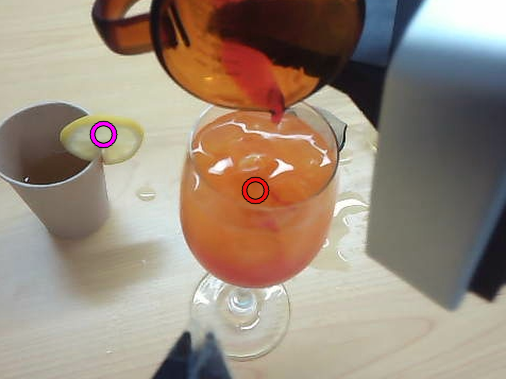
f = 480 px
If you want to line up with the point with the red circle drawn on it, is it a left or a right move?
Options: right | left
right
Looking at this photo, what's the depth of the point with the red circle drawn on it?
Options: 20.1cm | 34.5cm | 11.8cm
20.1cm
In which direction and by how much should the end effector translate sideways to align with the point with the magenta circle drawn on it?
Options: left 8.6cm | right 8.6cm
left 8.6cm
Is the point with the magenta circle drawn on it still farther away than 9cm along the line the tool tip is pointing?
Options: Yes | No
Yes
